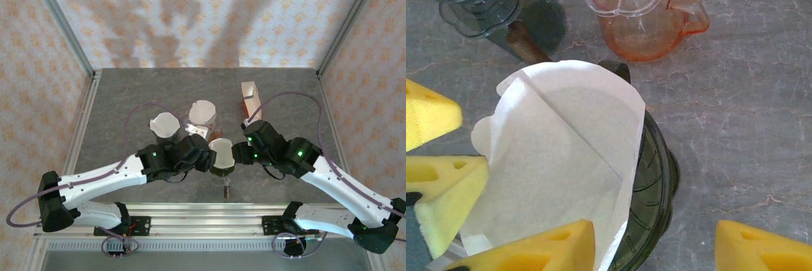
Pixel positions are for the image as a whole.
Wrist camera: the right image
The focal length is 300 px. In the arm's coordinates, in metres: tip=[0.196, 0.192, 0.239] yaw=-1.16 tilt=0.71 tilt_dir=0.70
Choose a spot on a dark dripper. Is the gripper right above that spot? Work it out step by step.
Dark dripper: pixel (655, 178)
Spot straight below the gripper: (705, 203)
Gap right in the image ~ -0.009 m
Gap up in the image ~ 0.018 m
Image right, in the arm's axes = (cos(yaw), sin(yaw)) = (cos(-1.16), sin(-1.16)) = (0.399, -0.917)
Image up, in the arm's axes = (-sin(yaw), cos(yaw)) = (0.917, 0.399)
Move = gap right * image right + gap up * image up = -0.009 * (0.399, -0.917) + 0.018 * (0.917, 0.399) = (0.013, 0.015) m
Target = tip + move = (0.196, 0.192) + (0.013, 0.015) = (0.209, 0.207) m
Distance to move = sqrt(0.013**2 + 0.015**2) = 0.01985 m
Lined up (within 0.02 m)? 0.01985 < 0.02, so yes
